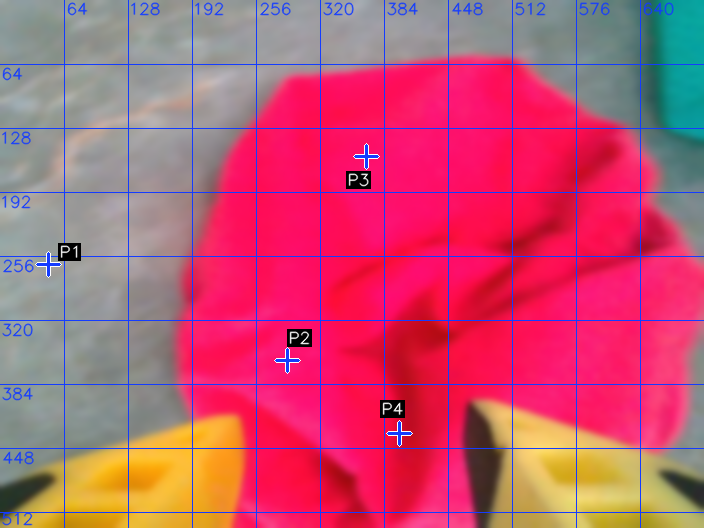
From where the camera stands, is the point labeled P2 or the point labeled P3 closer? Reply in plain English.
The point labeled P2 is nearer the lens.
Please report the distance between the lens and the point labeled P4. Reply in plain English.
Around 8.3 inches.
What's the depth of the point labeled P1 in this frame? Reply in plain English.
Depth: 7.4 inches.
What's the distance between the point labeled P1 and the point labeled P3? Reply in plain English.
They're about 6.0 inches apart.
